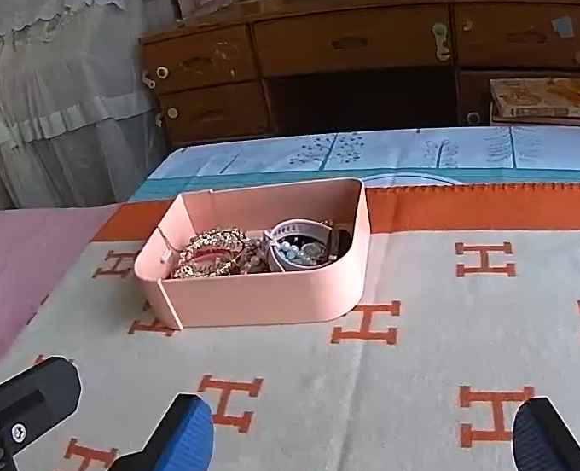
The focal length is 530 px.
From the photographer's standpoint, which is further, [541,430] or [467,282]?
[467,282]

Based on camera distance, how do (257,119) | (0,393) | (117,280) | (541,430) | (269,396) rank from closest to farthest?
(541,430)
(0,393)
(269,396)
(117,280)
(257,119)

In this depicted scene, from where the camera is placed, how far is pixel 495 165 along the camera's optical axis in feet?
1.678

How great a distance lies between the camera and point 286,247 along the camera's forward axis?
16.82 inches

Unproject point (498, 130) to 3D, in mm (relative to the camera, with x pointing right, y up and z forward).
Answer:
(244, 129, 580)

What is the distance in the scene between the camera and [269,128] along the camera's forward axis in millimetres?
1428

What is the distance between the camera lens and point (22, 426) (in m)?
0.126

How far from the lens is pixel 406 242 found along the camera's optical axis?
43.1cm

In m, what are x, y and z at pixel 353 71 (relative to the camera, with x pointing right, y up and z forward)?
(0.149, 0.408, 1.248)

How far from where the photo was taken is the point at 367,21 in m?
1.162

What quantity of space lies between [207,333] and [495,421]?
0.223 metres

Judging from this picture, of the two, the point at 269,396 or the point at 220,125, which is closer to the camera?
the point at 269,396

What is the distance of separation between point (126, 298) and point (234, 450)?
21.3cm

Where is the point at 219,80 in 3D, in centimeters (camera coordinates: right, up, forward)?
(-19.9, 42.3, 138.4)

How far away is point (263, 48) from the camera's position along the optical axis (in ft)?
4.222

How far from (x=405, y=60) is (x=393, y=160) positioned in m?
0.723

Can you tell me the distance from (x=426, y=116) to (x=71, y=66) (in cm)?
103.4

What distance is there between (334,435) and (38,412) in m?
0.199

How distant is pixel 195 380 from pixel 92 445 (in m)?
0.089

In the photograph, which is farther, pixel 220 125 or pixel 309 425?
pixel 220 125

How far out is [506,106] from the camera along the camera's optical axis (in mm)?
882

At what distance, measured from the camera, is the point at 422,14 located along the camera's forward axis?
3.630ft

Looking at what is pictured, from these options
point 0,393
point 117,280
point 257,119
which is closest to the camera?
point 0,393
